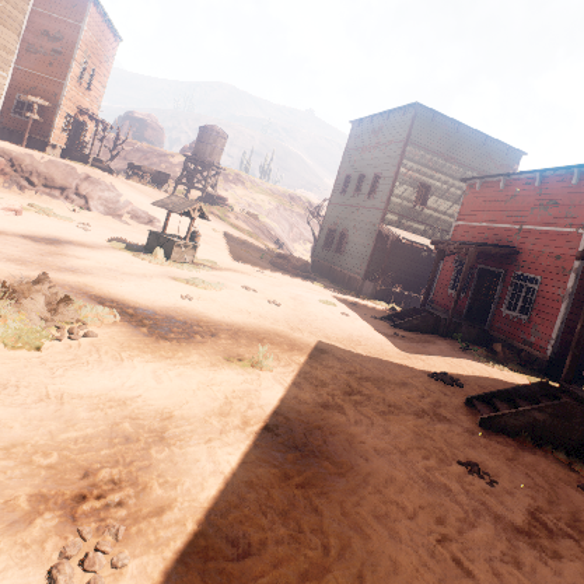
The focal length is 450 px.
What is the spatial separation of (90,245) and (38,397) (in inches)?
428

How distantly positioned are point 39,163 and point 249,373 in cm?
2351

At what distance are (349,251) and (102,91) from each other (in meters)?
25.6

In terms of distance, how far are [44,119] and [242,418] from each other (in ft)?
102

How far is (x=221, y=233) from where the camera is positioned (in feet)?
97.9

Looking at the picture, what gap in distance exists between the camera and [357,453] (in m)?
5.75

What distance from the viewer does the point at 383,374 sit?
31.8 feet

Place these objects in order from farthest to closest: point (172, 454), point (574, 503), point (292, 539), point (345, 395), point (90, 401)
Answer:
point (345, 395) → point (574, 503) → point (90, 401) → point (172, 454) → point (292, 539)

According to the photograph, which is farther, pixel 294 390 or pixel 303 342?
pixel 303 342

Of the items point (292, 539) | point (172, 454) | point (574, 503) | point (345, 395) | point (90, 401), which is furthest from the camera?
point (345, 395)

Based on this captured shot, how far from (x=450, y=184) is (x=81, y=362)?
78.5 feet

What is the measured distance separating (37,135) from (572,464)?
33.4 meters

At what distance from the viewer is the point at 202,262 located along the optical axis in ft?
61.3

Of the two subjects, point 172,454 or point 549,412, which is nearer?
point 172,454

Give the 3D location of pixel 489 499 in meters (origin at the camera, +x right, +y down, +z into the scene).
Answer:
(2.34, 2.40, 5.60)

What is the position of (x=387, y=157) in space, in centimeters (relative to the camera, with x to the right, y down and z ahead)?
(561, -799, 2543)

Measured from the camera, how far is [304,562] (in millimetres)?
3743

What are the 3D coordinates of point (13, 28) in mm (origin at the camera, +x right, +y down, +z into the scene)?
(-11190, -10607, 17019)

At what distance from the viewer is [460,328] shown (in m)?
16.5

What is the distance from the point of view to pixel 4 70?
17467 millimetres

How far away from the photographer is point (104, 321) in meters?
7.43

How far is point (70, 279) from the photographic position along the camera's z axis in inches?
374

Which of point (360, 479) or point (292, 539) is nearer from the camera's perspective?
point (292, 539)
